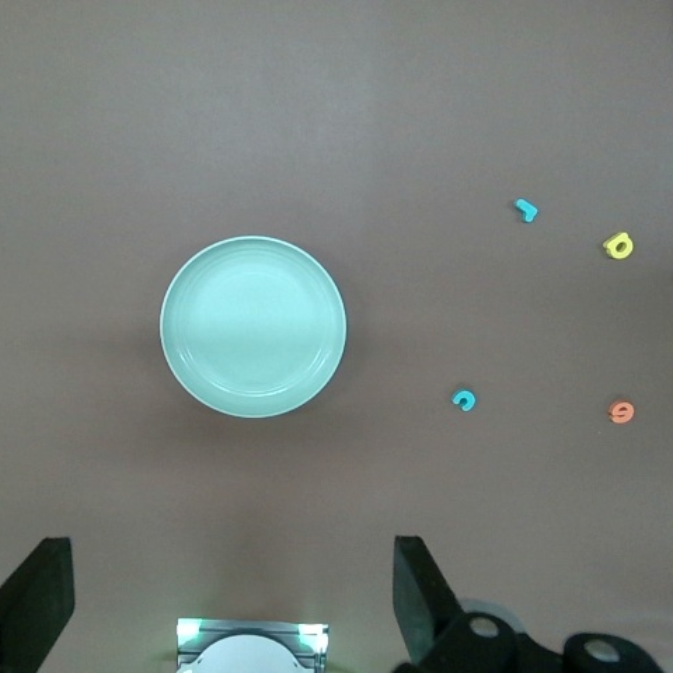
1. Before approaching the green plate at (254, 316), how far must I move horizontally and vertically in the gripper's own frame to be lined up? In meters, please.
left by 0.007 m, up by 0.053 m
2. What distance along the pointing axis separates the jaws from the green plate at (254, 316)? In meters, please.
approx. 0.436 m
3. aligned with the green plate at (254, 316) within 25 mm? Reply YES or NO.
NO
